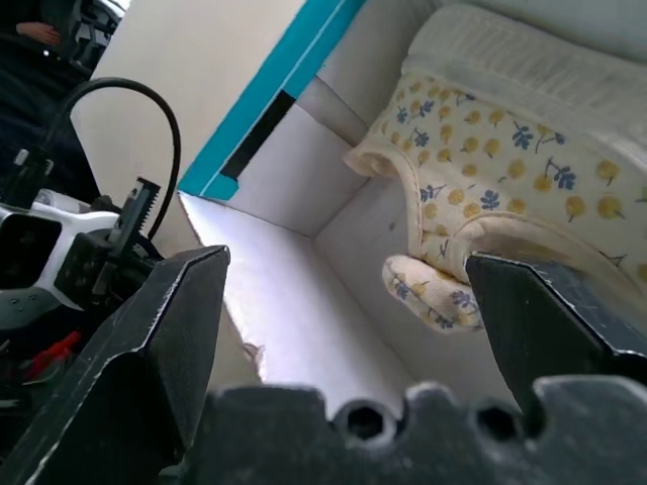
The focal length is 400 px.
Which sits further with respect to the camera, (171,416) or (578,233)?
(578,233)

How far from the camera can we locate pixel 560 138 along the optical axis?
0.134m

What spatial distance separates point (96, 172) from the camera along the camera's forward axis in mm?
475

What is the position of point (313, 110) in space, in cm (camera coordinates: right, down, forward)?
(-0.2, -6.7, 20.3)

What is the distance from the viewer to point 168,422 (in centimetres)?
6.3

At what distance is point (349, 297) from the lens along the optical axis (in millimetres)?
266

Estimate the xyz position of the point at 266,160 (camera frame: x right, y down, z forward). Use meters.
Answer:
(-0.027, -0.042, 0.207)

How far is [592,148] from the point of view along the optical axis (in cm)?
12.6

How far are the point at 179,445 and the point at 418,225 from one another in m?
0.128

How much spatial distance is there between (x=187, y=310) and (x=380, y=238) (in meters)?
0.199

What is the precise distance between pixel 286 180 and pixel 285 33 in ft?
0.275

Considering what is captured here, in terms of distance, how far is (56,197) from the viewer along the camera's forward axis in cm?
21.9

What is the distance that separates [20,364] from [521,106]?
31.1 cm

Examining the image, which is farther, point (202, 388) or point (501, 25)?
point (501, 25)

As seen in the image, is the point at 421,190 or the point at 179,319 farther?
the point at 421,190

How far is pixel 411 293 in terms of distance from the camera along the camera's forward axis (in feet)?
0.529

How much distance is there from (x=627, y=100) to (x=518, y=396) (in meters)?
0.099

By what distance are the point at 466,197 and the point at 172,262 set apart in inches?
4.61

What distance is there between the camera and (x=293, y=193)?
9.62 inches

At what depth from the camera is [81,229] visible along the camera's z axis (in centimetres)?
21.3

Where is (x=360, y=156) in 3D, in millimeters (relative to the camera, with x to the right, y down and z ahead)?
(21, -42, 198)

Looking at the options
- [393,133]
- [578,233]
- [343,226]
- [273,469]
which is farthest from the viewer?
[343,226]

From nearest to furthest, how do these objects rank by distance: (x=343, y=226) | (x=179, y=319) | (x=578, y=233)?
(x=179, y=319), (x=578, y=233), (x=343, y=226)
